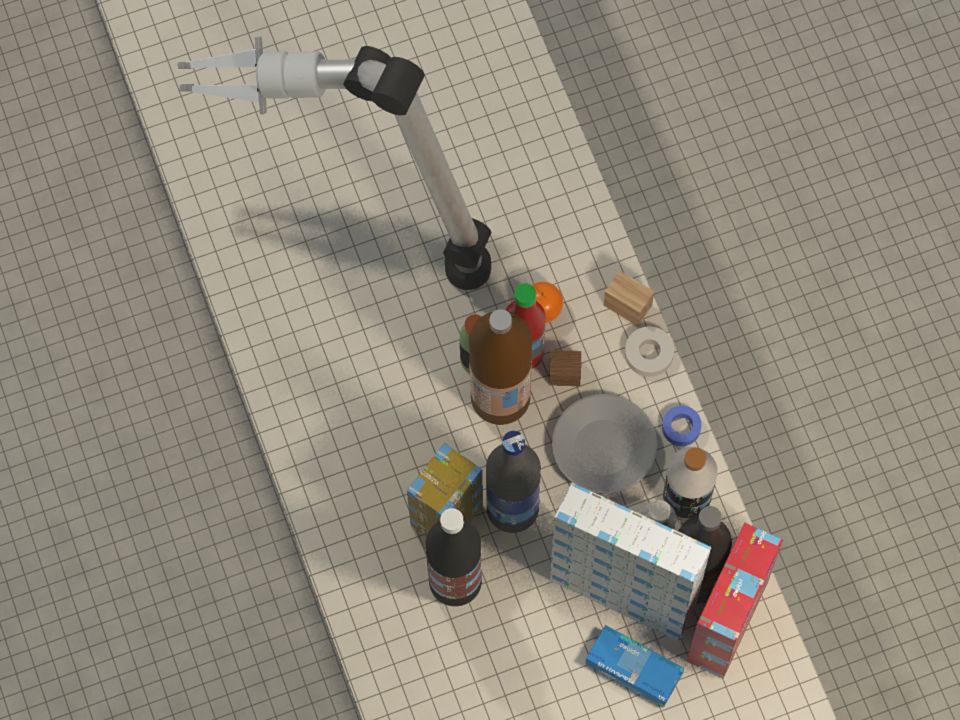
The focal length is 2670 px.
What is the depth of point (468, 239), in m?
3.84
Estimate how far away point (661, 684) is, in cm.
372.3
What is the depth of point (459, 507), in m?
3.72
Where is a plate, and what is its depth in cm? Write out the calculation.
Location: (604, 443)
Opposite edges: (552, 443), (656, 443)
Apparent size = 656 - 552 = 104 px
True size ≈ 15.1 cm
Distance = focal length · true size / apparent size = 2670 · 15.1 / 104 = 387.7 cm
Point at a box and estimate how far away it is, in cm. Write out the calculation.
Location: (627, 561)
Opposite edges: (553, 528), (697, 595)
Apparent size = √((697 - 553)² + (595 - 528)²) = 159 px
True size ≈ 21.2 cm
Distance = focal length · true size / apparent size = 2670 · 21.2 / 159 = 356.0 cm
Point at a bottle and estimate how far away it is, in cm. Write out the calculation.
Location: (500, 367)
Opposite edges: (470, 367), (531, 367)
Apparent size = 531 - 470 = 61 px
True size ≈ 8.5 cm
Distance = focal length · true size / apparent size = 2670 · 8.5 / 61 = 372.0 cm
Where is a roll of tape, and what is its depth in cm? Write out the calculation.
Location: (647, 364)
Opposite edges: (649, 327), (649, 376)
Apparent size = 376 - 327 = 49 px
True size ≈ 7.5 cm
Distance = focal length · true size / apparent size = 2670 · 7.5 / 49 = 408.7 cm
